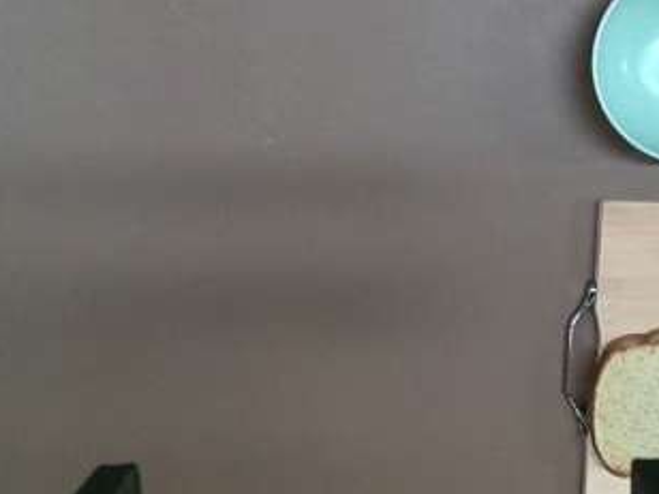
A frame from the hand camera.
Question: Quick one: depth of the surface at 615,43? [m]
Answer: Approximately 0.527m

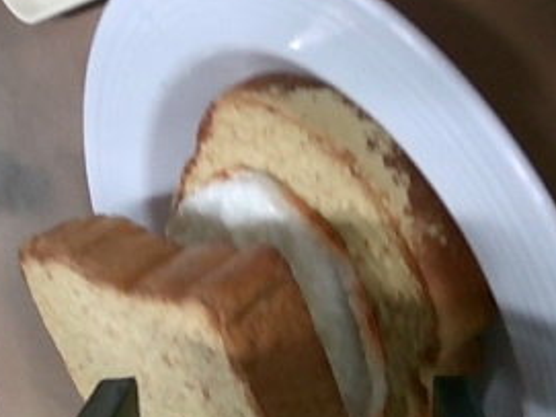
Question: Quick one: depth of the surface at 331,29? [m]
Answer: Approximately 0.175m

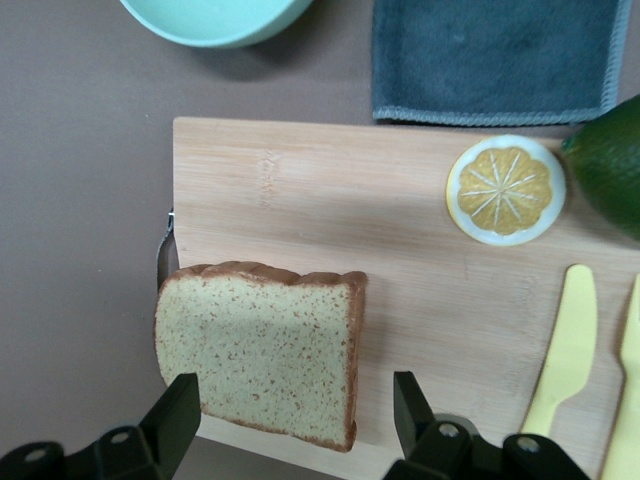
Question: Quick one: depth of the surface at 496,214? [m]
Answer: Approximately 0.206m

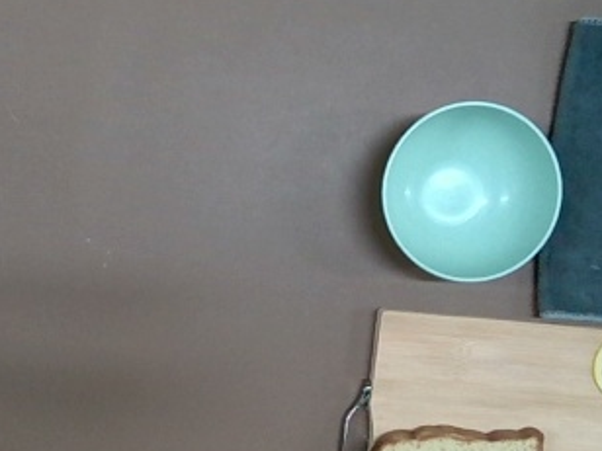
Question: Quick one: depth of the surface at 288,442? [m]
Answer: Approximately 0.624m

